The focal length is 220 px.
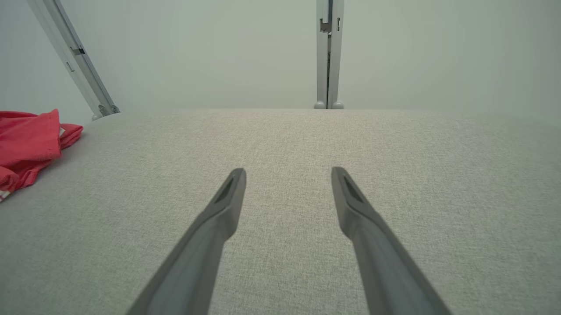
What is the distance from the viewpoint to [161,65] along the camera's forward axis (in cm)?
84.1

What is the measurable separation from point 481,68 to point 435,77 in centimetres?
12.5

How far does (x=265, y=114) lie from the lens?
0.451 metres

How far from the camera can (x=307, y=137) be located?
0.357m

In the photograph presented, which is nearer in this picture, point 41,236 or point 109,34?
point 41,236

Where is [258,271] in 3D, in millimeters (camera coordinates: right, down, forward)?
(-20, 106, 195)

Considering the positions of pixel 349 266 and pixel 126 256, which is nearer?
pixel 349 266

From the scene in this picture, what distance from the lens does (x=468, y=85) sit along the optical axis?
66.4 cm

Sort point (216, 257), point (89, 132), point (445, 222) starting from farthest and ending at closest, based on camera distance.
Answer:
point (89, 132) → point (445, 222) → point (216, 257)

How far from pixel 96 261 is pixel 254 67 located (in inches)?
28.08

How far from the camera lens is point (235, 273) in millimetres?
196

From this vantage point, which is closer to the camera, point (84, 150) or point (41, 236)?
point (41, 236)

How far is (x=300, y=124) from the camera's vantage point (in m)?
0.399

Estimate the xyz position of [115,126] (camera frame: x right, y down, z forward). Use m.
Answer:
(-0.379, -0.067, 0.484)

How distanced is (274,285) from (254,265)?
2.6cm

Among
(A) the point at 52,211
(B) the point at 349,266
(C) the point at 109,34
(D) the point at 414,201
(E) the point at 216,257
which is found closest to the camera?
(E) the point at 216,257

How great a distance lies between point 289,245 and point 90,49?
1155 mm

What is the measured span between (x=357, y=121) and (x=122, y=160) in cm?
41.4

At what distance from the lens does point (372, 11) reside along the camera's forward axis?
0.610m

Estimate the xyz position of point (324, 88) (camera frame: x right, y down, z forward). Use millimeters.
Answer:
(160, -243, 777)

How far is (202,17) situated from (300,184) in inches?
28.71

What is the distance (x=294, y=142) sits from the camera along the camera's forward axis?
1.135 feet

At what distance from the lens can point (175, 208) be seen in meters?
0.260
